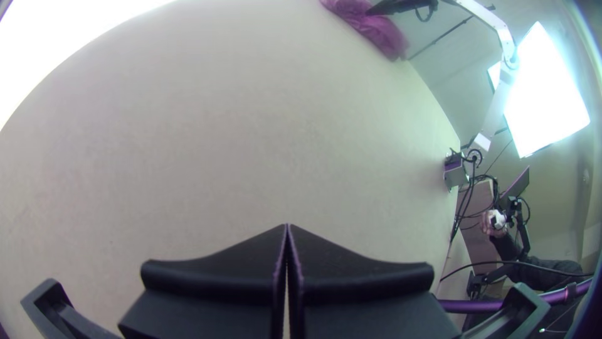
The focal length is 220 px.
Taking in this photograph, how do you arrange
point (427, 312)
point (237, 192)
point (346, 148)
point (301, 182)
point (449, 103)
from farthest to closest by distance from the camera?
point (449, 103) → point (346, 148) → point (301, 182) → point (237, 192) → point (427, 312)

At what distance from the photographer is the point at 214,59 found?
24.4 cm

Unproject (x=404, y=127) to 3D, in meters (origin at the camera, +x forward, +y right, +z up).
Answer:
(0.403, 0.252, 0.098)

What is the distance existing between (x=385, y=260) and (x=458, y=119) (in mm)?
1781

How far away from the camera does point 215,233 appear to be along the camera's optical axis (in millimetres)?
196

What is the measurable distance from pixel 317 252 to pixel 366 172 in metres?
0.271

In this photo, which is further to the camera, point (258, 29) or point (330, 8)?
point (330, 8)

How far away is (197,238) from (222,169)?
75mm

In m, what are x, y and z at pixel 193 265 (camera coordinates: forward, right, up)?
(0.044, -0.022, -0.021)

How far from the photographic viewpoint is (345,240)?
0.261 m

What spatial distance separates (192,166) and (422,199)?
407mm

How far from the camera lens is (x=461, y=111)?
4.344ft

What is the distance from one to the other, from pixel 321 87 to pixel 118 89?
284 mm

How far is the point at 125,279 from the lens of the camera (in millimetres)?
143

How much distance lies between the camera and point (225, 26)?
26.8 cm

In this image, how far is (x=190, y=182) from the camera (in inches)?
7.78

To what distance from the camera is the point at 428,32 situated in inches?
43.93

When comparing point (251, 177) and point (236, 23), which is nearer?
point (251, 177)

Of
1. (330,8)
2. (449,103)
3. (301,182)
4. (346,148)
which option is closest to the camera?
(301,182)

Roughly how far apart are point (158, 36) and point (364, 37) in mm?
472

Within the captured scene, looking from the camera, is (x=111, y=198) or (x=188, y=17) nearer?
(x=111, y=198)

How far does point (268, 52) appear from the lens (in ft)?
0.944

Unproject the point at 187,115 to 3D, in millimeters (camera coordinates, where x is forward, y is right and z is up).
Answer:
(212, -107, 63)
